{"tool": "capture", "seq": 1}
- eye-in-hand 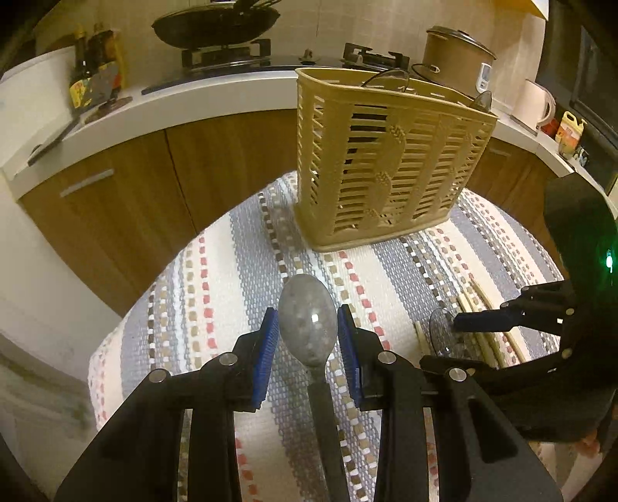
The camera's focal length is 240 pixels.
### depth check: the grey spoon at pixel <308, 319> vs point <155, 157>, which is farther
Point <155, 157>.

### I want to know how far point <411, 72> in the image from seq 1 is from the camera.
Approx. 0.516 m.

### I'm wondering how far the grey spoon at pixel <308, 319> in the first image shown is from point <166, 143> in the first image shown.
Approx. 0.344 m.

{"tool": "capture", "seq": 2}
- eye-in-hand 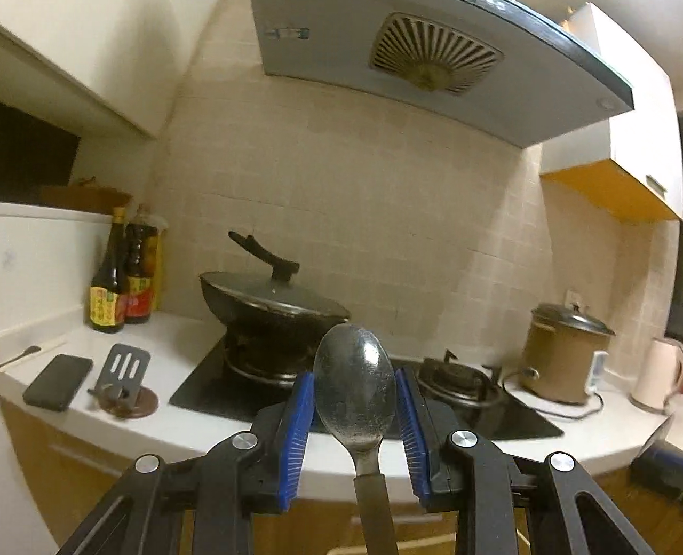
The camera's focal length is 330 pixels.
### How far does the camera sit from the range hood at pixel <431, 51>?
Approx. 0.630 m.

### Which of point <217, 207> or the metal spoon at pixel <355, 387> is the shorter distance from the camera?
The metal spoon at pixel <355, 387>.

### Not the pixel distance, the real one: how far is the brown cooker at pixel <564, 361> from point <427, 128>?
Approx. 0.787 m.

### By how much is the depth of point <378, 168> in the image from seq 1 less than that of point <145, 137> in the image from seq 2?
0.641 m.

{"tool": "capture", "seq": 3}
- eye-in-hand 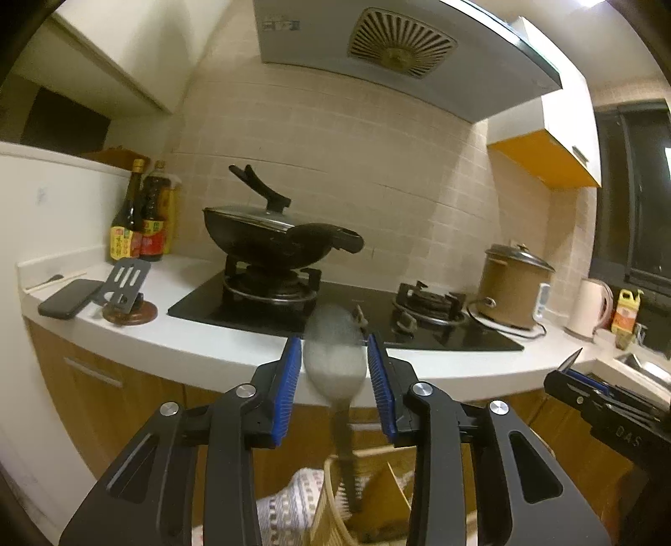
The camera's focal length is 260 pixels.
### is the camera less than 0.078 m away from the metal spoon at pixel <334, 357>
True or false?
False.

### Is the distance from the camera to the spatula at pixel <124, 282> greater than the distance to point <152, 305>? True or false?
False.

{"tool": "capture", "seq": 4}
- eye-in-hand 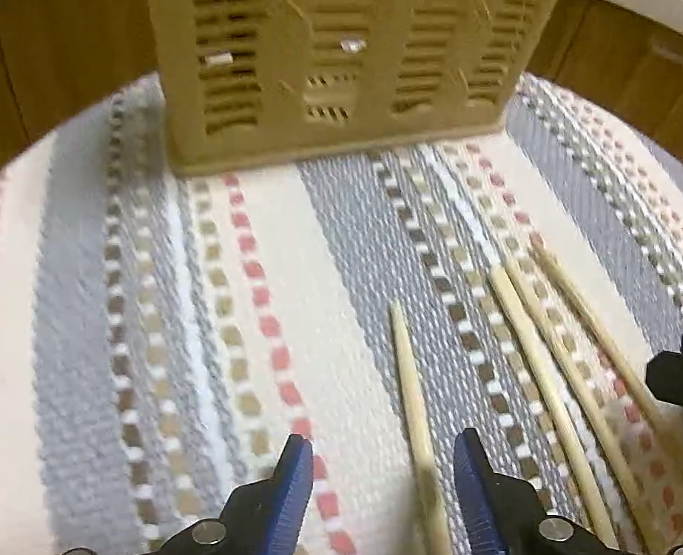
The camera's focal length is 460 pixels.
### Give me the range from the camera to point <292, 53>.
Approx. 0.166 m.

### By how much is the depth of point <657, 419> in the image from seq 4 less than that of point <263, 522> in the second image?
0.217 m.

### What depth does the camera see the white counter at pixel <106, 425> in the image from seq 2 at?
Approx. 0.314 m.

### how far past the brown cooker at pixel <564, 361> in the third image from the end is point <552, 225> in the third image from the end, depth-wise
Approx. 0.313 m.

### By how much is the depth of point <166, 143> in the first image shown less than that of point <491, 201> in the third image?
0.650 m.

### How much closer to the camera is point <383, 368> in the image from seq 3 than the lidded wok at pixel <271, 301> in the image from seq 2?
0.418 m.

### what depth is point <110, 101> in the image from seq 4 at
Approx. 0.238 m.

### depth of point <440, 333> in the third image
Approx. 0.508 m.

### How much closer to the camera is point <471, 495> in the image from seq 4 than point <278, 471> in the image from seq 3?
0.240 m.

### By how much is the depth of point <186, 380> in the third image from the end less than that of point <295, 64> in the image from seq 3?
0.207 m.

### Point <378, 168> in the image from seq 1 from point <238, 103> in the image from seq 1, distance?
Approx. 0.237 m.

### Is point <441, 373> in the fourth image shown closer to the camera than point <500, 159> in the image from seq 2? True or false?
True.

